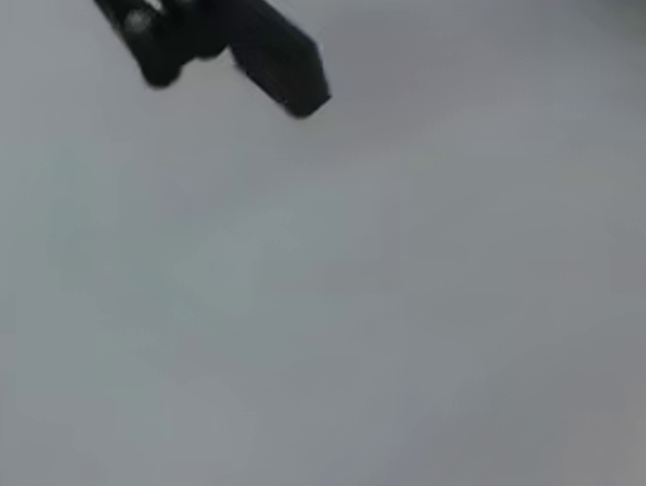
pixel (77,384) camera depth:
378 millimeters
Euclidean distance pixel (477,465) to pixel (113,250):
120 millimeters
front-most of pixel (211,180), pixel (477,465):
pixel (477,465)
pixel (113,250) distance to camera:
395 millimeters
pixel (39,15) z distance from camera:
442 millimeters
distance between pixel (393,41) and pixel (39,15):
114 millimeters
